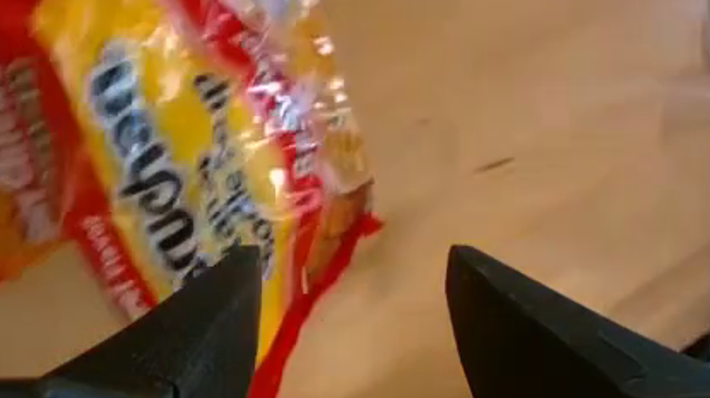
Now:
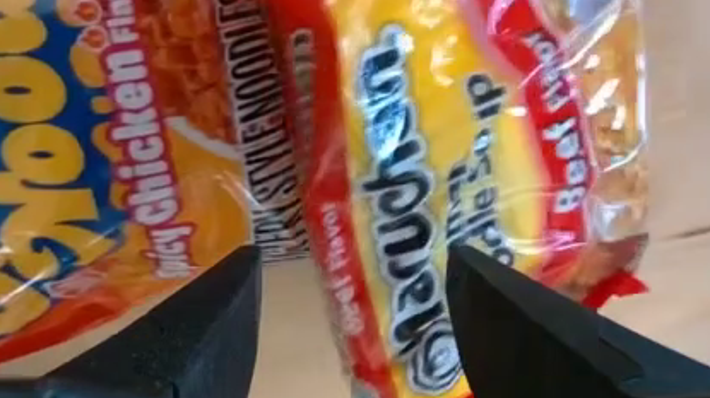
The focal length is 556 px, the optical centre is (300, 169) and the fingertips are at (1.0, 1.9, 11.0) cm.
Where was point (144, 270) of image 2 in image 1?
[15, 235]
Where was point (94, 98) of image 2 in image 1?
out of view
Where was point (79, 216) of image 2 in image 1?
out of view
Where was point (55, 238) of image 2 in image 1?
out of view
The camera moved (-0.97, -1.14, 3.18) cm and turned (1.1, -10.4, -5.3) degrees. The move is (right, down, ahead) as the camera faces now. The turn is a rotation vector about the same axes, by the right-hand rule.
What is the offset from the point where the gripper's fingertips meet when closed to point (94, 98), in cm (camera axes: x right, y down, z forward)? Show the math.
Match in image 1: out of view, so can't triangulate
Depth ≈ 12.1 cm
Right of the camera = (x - centre x) × depth / focal length = (94 - 300) × 12.1 / 556 = -4.5 cm
Down from the camera = (y - centre y) × depth / focal length = (98 - 169) × 12.1 / 556 = -1.5 cm
From the fingertips = (right, down, depth) - fingertips = (-4.5, -1.5, 12.1) - (1.0, 1.9, 11.0) = (-5.5, -3.4, 1.1) cm
Between the fingers? no
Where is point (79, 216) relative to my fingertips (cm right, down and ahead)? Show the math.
Match in image 1: out of view, so can't triangulate
Depth ≈ 13.0 cm
Right of the camera = (x - centre x) × depth / focal length = (79 - 300) × 13.0 / 556 = -5.2 cm
Down from the camera = (y - centre y) × depth / focal length = (216 - 169) × 13.0 / 556 = 1.1 cm
From the fingertips = (right, down, depth) - fingertips = (-5.2, 1.1, 13.0) - (1.0, 1.9, 11.0) = (-6.2, -0.8, 2.0) cm
Between the fingers? no
